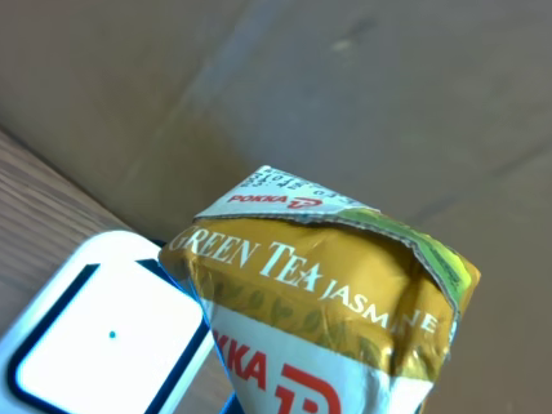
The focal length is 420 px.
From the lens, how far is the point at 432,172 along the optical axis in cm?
21.7

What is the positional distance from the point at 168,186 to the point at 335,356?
259 mm

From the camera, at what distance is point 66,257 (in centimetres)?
30.0

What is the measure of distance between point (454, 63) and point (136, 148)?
206 mm

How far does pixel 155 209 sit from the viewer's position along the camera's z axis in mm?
325

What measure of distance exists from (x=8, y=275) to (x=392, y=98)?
256 mm

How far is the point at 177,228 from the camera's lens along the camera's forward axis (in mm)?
331

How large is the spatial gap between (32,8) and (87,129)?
3.02 inches

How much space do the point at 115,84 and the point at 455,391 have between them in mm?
349

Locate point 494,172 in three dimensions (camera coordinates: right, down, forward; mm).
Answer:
(111, -18, 203)

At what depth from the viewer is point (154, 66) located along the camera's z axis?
0.241 metres

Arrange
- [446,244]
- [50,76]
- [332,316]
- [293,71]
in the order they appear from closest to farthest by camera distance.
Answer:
[332,316] → [293,71] → [446,244] → [50,76]

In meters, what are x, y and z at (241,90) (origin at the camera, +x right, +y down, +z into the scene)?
(-0.018, -0.063, 0.230)

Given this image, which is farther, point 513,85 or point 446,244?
point 446,244

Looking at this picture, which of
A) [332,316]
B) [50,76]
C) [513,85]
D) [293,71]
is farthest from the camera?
[50,76]

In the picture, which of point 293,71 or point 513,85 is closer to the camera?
point 513,85

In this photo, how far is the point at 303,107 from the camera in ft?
0.728

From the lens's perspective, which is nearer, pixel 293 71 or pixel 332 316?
pixel 332 316

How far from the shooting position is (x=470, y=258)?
0.802 ft

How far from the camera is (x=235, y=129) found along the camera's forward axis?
9.79 inches

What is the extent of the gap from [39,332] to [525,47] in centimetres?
25.2

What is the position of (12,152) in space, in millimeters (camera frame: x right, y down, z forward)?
(-186, -38, 314)

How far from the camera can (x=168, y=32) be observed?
0.224 metres
